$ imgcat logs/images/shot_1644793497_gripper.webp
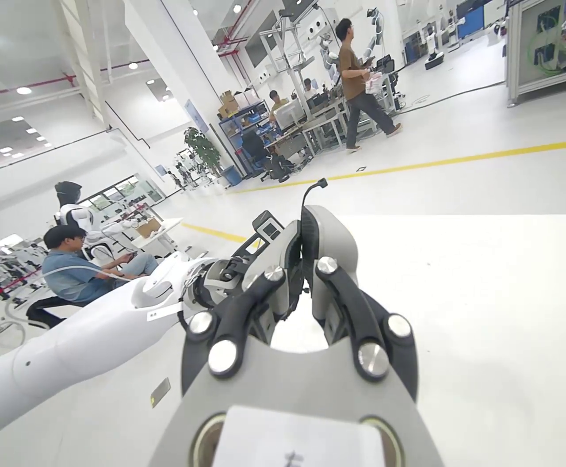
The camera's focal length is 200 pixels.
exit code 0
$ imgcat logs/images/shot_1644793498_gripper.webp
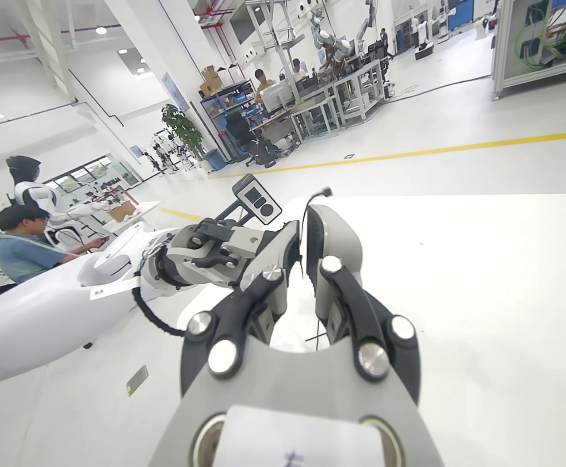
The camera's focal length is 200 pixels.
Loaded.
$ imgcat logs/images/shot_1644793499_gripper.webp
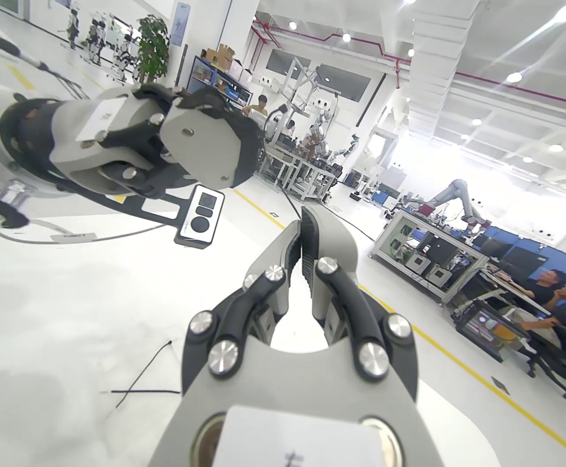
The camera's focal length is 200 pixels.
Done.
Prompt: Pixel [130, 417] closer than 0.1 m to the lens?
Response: no

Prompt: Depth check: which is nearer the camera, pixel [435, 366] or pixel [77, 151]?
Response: pixel [77, 151]

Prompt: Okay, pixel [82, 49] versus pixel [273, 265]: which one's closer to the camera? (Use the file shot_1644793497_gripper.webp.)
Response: pixel [273, 265]

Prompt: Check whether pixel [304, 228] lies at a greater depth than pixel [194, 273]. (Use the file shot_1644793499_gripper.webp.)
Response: no

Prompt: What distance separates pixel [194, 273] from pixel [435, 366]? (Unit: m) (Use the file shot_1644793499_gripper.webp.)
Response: 2.12

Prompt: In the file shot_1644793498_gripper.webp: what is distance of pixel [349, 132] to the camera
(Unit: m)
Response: 3.53

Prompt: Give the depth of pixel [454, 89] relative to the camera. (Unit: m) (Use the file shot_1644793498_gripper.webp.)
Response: 3.07

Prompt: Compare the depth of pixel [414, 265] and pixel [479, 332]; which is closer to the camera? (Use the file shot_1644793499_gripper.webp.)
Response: pixel [479, 332]

